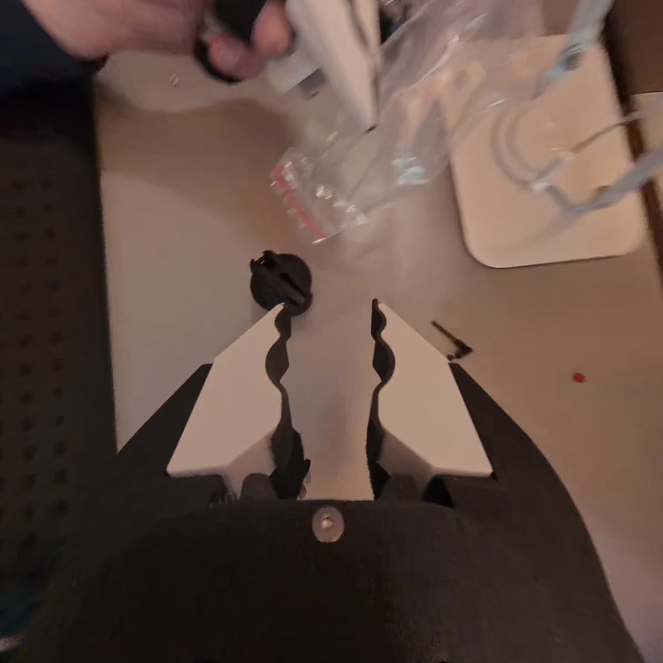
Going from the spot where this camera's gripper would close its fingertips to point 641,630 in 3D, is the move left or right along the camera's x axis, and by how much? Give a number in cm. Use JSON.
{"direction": "right", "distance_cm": 25.4}

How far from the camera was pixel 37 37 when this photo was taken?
180mm

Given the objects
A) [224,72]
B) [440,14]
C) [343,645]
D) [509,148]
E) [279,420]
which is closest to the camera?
[343,645]

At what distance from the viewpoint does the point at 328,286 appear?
25.0cm

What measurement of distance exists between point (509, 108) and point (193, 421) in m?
0.370

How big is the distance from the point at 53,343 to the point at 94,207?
4.74 inches

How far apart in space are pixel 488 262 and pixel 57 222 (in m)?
0.369

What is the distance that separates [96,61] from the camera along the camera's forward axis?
0.212 metres

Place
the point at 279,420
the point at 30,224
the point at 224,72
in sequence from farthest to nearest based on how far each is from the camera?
the point at 30,224, the point at 224,72, the point at 279,420

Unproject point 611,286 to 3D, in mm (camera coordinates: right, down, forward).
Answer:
(258, -41, 257)

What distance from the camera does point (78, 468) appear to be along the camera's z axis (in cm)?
21.1

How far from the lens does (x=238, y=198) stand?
256 mm

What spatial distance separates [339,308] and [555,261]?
0.662 ft

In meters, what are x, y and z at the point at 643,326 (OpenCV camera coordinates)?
(0.284, -0.004, 0.254)

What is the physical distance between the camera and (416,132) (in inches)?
5.75

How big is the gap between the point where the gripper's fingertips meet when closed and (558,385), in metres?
0.231

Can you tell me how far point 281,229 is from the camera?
0.254 metres

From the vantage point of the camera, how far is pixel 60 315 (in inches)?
8.70

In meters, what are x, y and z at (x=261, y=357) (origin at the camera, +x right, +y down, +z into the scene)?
(-0.023, 0.009, 0.094)

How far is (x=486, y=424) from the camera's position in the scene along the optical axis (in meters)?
0.072

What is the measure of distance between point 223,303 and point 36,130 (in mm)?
211

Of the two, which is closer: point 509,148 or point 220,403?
point 220,403

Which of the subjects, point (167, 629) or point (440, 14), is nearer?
point (167, 629)

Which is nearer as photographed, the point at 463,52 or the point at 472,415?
the point at 472,415

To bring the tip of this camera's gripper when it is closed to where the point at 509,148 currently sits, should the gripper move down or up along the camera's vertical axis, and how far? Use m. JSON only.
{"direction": "up", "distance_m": 0.156}

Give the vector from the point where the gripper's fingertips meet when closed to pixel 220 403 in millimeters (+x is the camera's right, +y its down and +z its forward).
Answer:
(-31, 35, -75)

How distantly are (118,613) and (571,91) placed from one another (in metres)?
0.442
